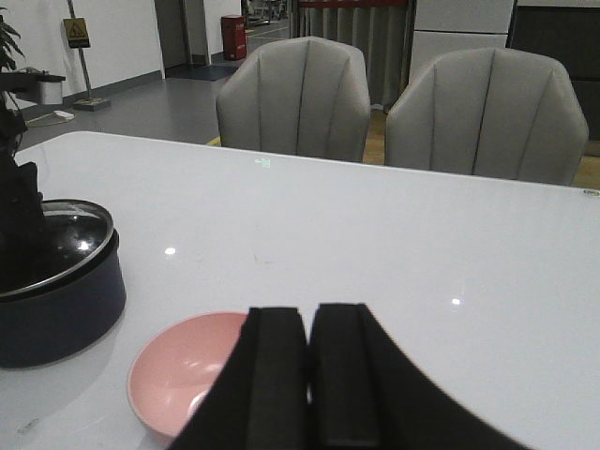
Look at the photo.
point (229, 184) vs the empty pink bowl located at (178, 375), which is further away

point (229, 184)

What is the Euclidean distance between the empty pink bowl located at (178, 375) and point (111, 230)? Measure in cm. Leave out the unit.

17.9

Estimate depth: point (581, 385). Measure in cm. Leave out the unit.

43.4

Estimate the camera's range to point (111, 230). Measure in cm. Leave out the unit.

49.7

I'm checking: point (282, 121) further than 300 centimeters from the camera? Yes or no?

no

